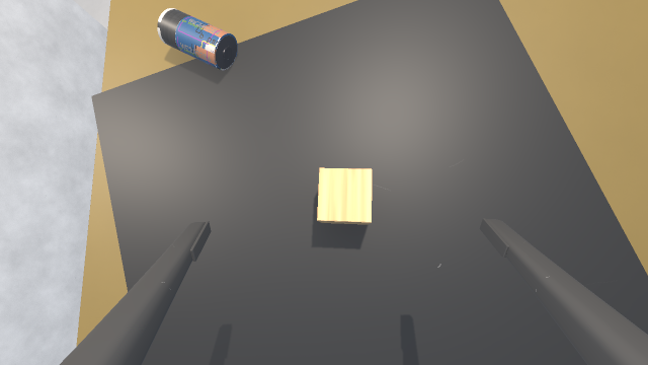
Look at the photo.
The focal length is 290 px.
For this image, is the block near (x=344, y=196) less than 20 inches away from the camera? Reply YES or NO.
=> YES.
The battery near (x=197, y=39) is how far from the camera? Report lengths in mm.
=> Its depth is about 201 millimeters.
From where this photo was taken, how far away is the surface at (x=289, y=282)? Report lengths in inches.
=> Depth: 7.5 inches.
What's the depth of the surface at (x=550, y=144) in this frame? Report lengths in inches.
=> The surface at (x=550, y=144) sits about 7.6 inches away.
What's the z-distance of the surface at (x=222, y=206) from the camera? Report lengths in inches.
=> 8.0 inches.
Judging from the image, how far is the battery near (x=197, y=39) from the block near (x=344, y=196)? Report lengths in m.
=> Best guess: 0.148 meters.
